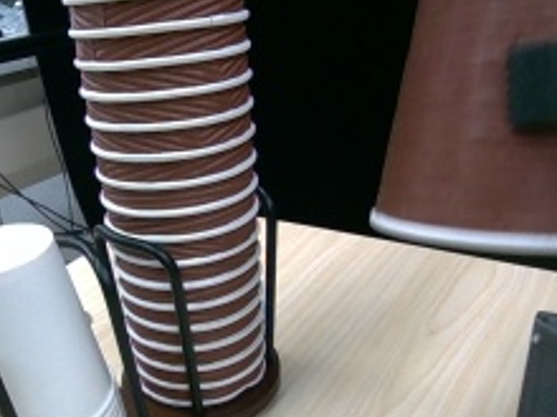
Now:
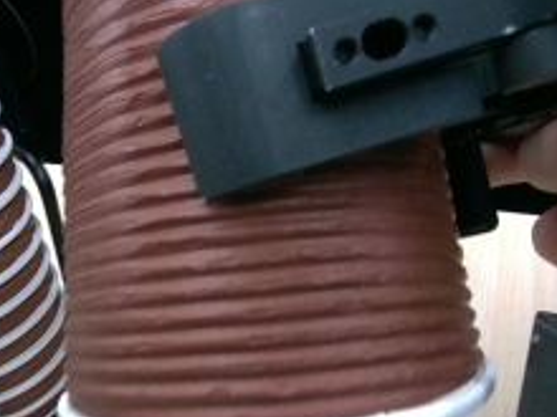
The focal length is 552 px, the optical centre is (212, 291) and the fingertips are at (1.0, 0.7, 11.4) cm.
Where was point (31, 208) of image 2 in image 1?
[258, 230]
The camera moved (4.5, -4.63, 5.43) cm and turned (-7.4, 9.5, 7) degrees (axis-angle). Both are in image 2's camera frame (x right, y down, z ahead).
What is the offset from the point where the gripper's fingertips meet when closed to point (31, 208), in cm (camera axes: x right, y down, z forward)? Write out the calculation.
Same point in image 1: (258, 230)
Lens distortion: small
Corrected for the turn = (258, 230) rotated by (7.4, -9.5, -7) degrees = (154, 157)
Disparity in x = 154 - 31 = 123 px
Pixels from centre = 154 - 212 = -58 px
Depth = (focal length * move right - pixels from centre * move ahead) / disparity = (552 * 4.5 - (-58) * 5.43) / 123 = (2484 - (-314.94)) / 123 = 2798.94 / 123 = 22.8 cm
Right of the camera = (x - centre x) * depth / focal length = (31 - 212) * 22.8 / 552 = -7.5 cm
Down from the camera = (y - centre y) * depth / focal length = (208 - 291) * 22.8 / 552 = -3.4 cm
Offset = (right, down, depth) - fingertips = (-7.5, -3.4, 22.8) - (1.0, 0.7, 11.4) = (-8.5, -4.1, 11.4) cm
If I closed now, would that point be between the fingertips? no
